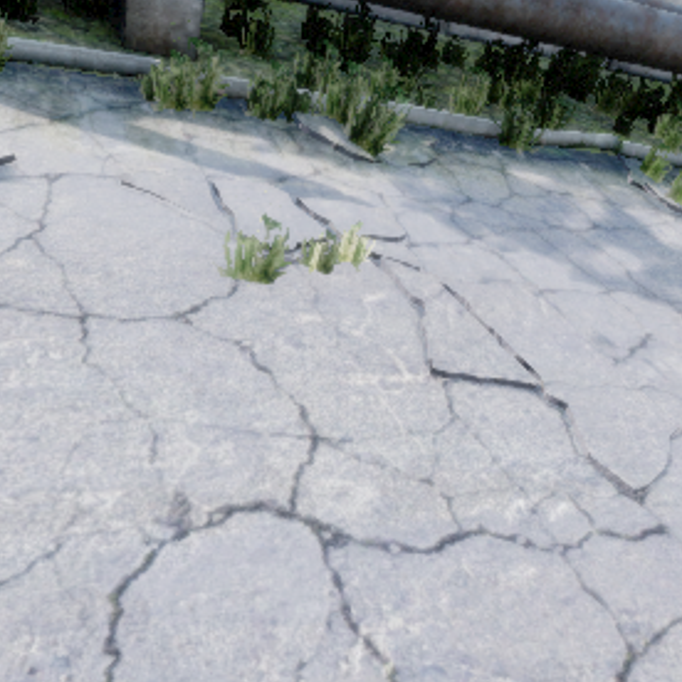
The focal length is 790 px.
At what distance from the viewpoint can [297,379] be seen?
137 inches

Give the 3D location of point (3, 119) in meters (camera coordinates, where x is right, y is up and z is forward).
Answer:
(-1.96, 1.31, 4.96)

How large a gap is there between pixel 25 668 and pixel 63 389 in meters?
1.17

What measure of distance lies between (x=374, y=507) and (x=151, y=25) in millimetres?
5030

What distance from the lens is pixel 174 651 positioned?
231cm

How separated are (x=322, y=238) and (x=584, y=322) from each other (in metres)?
1.61

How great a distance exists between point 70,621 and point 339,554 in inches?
33.4

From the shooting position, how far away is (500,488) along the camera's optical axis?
125 inches

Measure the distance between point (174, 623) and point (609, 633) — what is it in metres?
1.45

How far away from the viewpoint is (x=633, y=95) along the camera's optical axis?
9.10 metres

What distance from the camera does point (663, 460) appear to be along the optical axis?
350 centimetres

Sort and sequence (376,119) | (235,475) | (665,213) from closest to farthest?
1. (235,475)
2. (376,119)
3. (665,213)

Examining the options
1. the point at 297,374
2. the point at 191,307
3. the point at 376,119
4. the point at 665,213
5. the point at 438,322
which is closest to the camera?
the point at 297,374

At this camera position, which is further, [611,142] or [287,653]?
[611,142]

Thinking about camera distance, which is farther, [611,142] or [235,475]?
[611,142]

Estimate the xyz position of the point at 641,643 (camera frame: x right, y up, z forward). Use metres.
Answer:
(1.05, -1.06, 2.65)

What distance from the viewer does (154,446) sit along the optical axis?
2968 millimetres

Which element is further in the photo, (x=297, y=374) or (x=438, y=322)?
(x=438, y=322)

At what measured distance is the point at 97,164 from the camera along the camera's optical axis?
477 cm

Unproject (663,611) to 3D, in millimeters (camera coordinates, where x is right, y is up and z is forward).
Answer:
(1197, -1000, 2792)

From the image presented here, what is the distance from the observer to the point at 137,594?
2441mm

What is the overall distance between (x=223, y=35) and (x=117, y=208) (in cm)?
395

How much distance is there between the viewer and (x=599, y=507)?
10.5 ft
